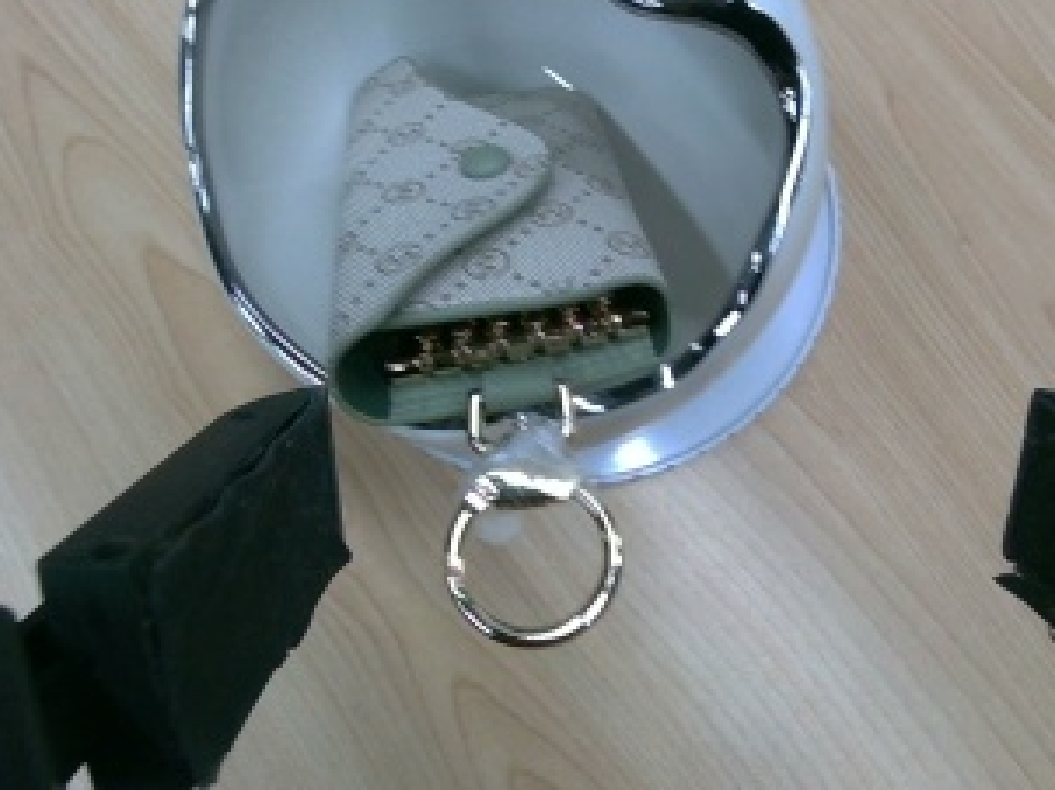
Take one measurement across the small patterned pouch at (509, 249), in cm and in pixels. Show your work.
True size ~ 6.0 cm
Opposite edges: (341, 239), (651, 258)
Size in pixels = sqrt((651 - 341)**2 + (258 - 239)**2) = 311 px
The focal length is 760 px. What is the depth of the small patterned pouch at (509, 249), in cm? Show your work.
Depth = focal length * true size / size in pixels = 760 * 6.0 / 311 = 14.7 cm
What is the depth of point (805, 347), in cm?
22.4
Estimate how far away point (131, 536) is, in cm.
6.1
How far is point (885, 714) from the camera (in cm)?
22.0
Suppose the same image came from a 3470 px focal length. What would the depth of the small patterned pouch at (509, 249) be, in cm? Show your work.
Depth = focal length * true size / size in pixels = 3470 * 6.0 / 311 = 66.9 cm
